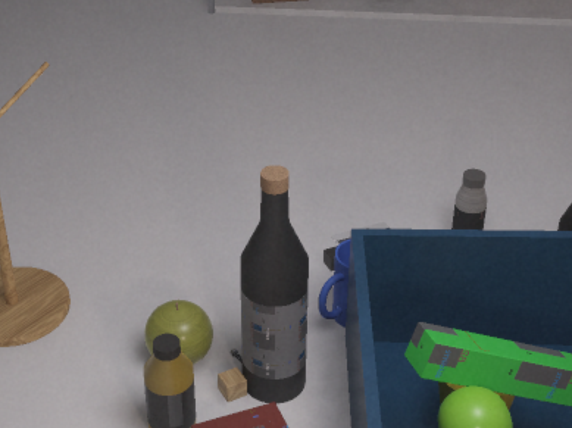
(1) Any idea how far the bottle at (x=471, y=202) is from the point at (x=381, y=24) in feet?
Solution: approximately 2.4 feet
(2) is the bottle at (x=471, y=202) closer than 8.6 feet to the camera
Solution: yes
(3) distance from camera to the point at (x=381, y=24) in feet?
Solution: approximately 6.8 feet
